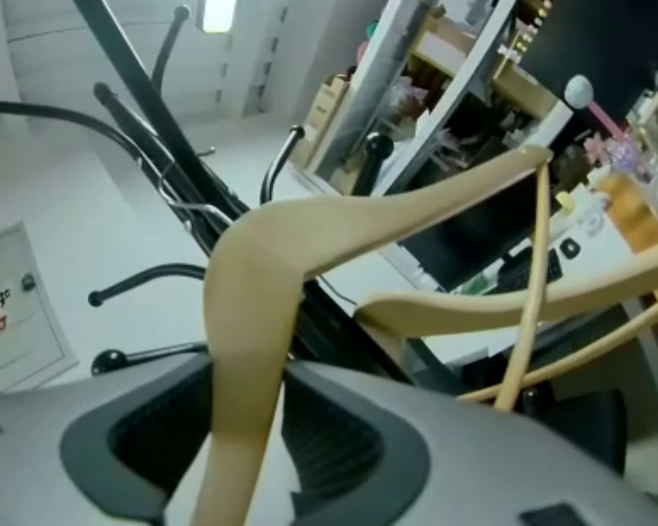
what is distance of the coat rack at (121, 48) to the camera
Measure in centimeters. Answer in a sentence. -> The coat rack at (121, 48) sits about 6.8 centimeters away.
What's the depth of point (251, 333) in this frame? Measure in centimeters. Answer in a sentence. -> The depth is 10.7 centimeters.
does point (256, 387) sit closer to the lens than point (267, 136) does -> Yes.
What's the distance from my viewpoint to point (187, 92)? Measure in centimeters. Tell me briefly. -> Estimated at 146.0 centimeters.
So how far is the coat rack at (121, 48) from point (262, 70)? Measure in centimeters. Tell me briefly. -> Close to 250.4 centimeters.
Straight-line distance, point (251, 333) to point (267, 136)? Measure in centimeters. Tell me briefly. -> Straight line: 212.0 centimeters.
